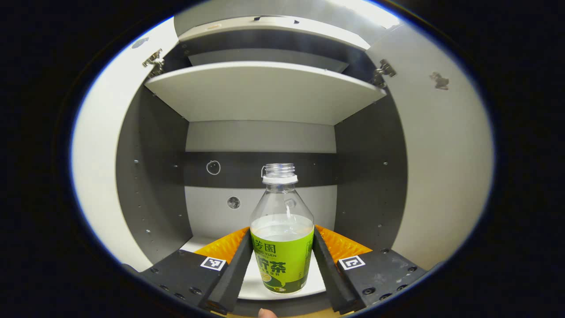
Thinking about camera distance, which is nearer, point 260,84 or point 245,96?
point 260,84

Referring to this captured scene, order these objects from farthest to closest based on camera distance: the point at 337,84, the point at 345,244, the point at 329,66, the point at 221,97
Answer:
the point at 329,66, the point at 221,97, the point at 337,84, the point at 345,244

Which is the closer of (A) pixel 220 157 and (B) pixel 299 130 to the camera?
(A) pixel 220 157

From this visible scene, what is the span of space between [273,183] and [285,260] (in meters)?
0.08

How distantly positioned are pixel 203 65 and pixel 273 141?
0.30 meters

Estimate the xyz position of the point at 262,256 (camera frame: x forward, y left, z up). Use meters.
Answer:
(0.105, 0.018, -0.105)

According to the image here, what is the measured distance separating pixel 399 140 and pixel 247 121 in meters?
0.40

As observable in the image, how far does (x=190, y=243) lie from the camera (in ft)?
0.98

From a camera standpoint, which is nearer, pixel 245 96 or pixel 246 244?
pixel 246 244

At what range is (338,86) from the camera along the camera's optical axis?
22.5cm

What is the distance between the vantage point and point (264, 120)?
41.7 centimetres

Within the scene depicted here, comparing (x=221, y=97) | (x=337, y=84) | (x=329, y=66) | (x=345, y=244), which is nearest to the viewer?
(x=345, y=244)

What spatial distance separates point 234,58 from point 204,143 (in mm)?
298

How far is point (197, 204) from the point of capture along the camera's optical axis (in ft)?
1.16

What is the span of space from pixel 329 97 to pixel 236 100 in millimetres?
210

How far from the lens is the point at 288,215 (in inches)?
4.34

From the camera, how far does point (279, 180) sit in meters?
0.12

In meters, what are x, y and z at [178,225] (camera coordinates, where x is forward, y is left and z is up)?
(0.275, 0.287, -0.204)

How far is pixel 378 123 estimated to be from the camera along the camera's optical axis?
9.98 inches

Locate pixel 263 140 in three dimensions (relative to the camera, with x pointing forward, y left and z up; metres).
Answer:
(0.408, 0.054, 0.067)

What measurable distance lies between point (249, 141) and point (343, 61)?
15.46 inches

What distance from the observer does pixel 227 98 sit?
0.878ft

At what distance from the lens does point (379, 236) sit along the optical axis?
8.51 inches
